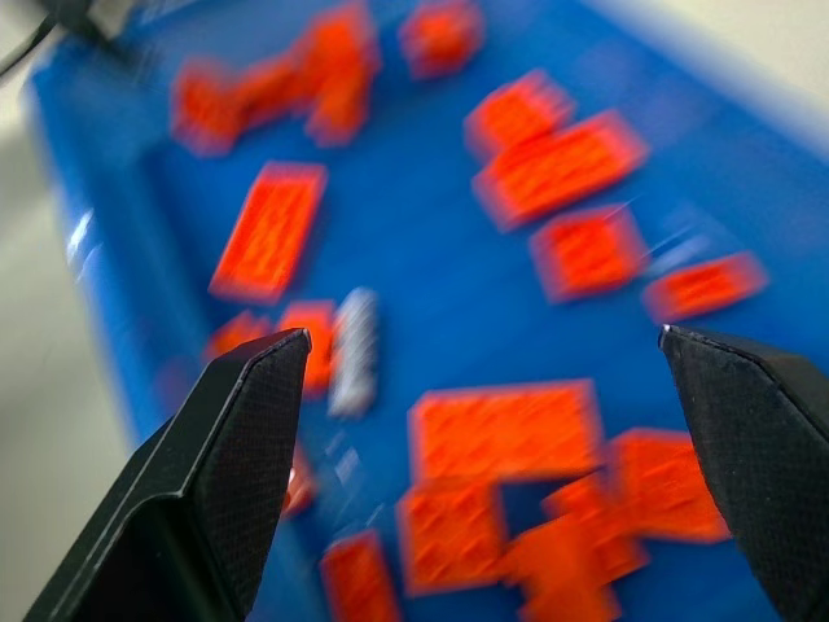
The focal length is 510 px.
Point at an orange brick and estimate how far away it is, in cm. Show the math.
Location: (450, 521)
Edge pixels: (400, 542), (503, 528)
Size in the image = √((503 - 400)² + (542 - 528)²) = 104 px
Real size ≈ 3.2 cm
Distance = focal length × real size / size in the image = 510 × 3.2 / 104 = 15.7 cm
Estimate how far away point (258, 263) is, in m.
0.217
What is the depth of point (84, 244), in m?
0.182
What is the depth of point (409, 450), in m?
0.178
